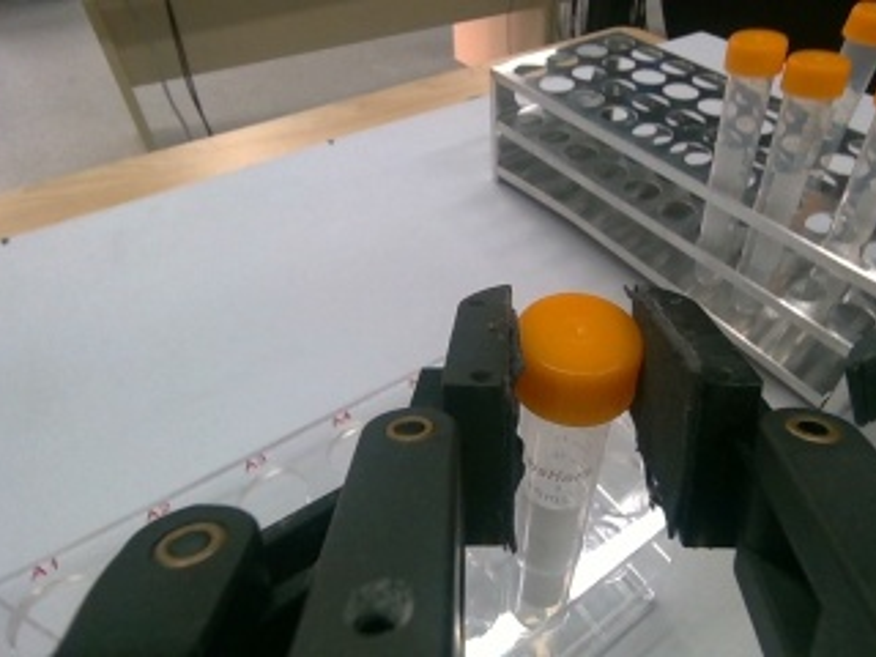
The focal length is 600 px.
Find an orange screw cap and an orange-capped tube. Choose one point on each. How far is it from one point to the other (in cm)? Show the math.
Orange screw cap: at (756, 47), depth ≈ 21.2 cm
Orange-capped tube: at (578, 332), depth ≈ 9.0 cm
Gap across the image ≈ 12.8 cm
Depth gap = 21.2 - 9.0 = 12.2 cm
Total distance = √(gap across the image² + depth gap²) = √(12.8² + 12.2²) = 17.7 cm
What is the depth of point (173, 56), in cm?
132.5
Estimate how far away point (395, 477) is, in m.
0.063
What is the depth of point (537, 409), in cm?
9.0
